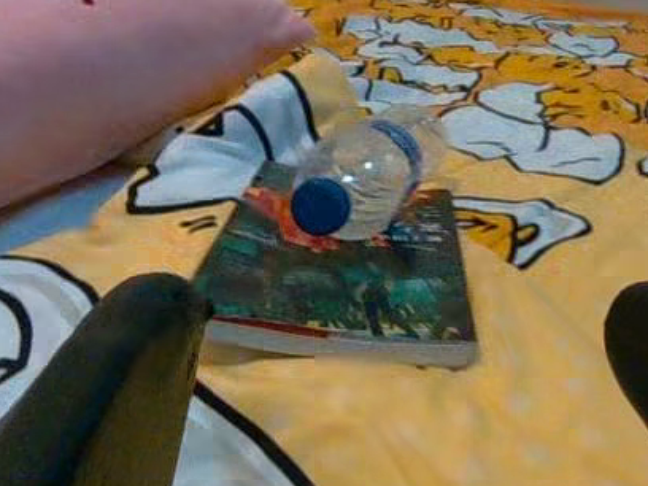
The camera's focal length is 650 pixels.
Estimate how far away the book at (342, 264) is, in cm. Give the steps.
Real size ≈ 14.1 cm
Edges: (211, 250), (464, 277)
Apparent size = √((464 − 211)² + (277 − 250)²) = 254 px
Depth = focal length × real size ÷ apparent size = 650 × 14.1 ÷ 254 = 36.1 cm
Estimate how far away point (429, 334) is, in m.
0.308
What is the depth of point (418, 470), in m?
0.260
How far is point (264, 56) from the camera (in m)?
0.520
